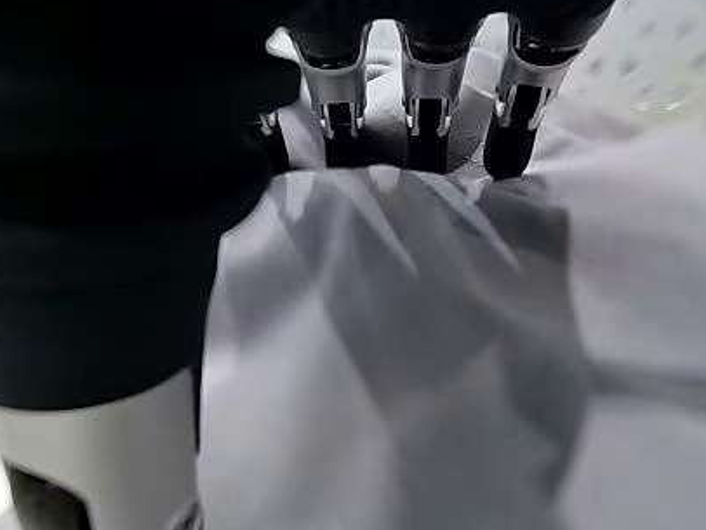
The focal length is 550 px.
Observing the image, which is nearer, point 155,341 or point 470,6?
point 155,341

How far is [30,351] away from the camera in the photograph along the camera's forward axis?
0.204 ft

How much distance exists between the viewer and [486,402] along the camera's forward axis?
128 mm

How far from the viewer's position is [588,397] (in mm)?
129

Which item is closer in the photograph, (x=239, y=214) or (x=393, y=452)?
(x=239, y=214)

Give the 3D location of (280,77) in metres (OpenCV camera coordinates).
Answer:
(-0.008, -0.022, 0.066)

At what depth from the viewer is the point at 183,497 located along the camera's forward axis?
0.084 m

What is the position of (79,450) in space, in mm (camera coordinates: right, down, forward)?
(-34, 24, 70)

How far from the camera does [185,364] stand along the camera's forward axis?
74 millimetres

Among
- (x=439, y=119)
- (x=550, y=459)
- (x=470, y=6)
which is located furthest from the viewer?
(x=439, y=119)

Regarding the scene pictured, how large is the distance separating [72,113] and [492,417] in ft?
0.348

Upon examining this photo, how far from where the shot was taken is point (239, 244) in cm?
14.4

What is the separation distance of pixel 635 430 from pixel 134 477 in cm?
10.7

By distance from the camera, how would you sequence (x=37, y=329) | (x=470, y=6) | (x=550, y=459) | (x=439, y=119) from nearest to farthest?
1. (x=37, y=329)
2. (x=470, y=6)
3. (x=550, y=459)
4. (x=439, y=119)

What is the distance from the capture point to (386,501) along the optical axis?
0.375 ft

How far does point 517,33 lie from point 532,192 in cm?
5.0

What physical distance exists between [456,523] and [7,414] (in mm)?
84

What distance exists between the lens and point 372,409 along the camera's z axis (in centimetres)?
12.6

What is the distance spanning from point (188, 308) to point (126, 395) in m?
0.013

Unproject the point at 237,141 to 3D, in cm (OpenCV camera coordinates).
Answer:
(-1.2, -1.3, 6.2)

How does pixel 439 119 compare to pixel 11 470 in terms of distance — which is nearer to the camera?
pixel 11 470

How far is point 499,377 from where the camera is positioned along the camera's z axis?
0.132 meters
